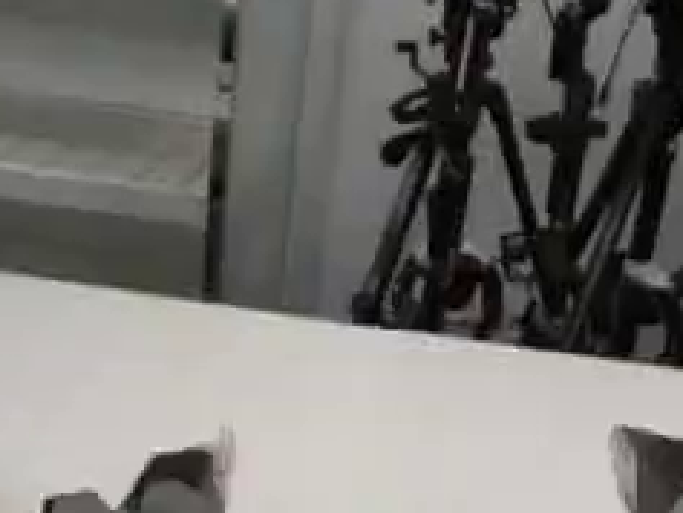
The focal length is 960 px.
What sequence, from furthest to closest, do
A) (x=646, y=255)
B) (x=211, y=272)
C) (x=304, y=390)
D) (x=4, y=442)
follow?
(x=646, y=255)
(x=211, y=272)
(x=304, y=390)
(x=4, y=442)

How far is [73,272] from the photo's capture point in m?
1.537

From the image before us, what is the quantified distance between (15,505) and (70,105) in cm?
111.3

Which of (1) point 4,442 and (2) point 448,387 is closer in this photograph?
(1) point 4,442

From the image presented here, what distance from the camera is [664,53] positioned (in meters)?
1.187

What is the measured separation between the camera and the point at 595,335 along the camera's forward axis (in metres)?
1.231

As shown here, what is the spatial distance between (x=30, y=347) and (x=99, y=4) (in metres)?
0.981

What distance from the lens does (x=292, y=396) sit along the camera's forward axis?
21.69 inches

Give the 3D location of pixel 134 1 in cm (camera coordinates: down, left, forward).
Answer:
(-37.7, 30.5, 143.7)

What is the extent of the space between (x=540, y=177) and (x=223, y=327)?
95.0 cm

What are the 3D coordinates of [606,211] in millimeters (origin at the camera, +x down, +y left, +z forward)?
(-57, -344, 1215)

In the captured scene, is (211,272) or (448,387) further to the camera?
(211,272)

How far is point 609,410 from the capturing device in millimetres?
572

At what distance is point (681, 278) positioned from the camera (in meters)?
1.295

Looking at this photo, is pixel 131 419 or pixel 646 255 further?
pixel 646 255

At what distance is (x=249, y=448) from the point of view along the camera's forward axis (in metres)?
0.496

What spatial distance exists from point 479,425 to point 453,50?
73.5 centimetres

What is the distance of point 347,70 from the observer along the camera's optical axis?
62.65 inches

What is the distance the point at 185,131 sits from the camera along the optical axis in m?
1.391

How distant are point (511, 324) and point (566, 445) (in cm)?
73.8

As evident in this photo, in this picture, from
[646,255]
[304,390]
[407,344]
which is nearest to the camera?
[304,390]

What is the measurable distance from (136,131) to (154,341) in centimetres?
81.9

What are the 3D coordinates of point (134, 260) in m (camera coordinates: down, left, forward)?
(0.007, 0.322, 1.520)
